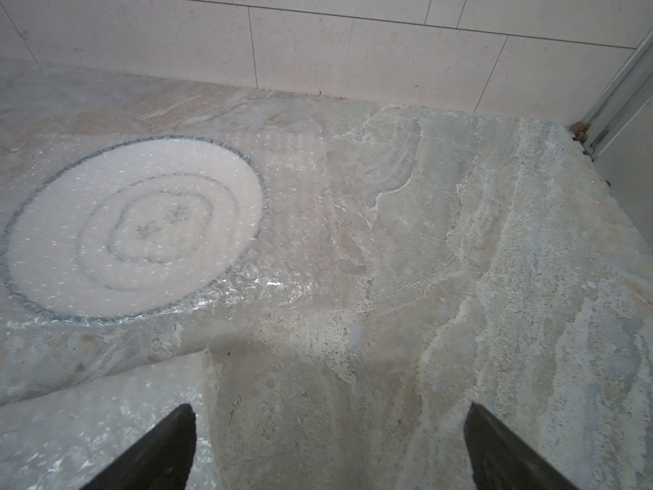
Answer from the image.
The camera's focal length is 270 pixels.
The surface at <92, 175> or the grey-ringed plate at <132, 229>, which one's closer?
grey-ringed plate at <132, 229>
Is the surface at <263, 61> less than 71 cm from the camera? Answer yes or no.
yes
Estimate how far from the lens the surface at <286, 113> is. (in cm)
33.9
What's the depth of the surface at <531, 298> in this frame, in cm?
19.7
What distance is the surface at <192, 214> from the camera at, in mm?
229
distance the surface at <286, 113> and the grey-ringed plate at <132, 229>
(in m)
0.211
